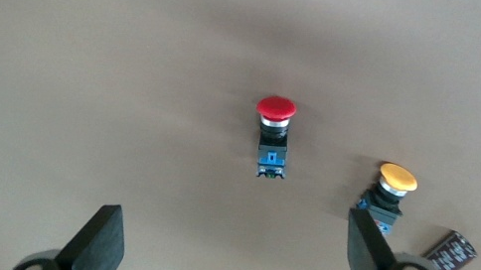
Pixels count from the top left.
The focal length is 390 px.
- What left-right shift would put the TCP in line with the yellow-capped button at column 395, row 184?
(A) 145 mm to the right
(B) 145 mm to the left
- (A) 145 mm to the right
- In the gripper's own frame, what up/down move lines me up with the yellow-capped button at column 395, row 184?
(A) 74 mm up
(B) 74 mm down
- (B) 74 mm down
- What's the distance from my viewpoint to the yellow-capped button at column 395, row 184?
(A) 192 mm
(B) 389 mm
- (B) 389 mm
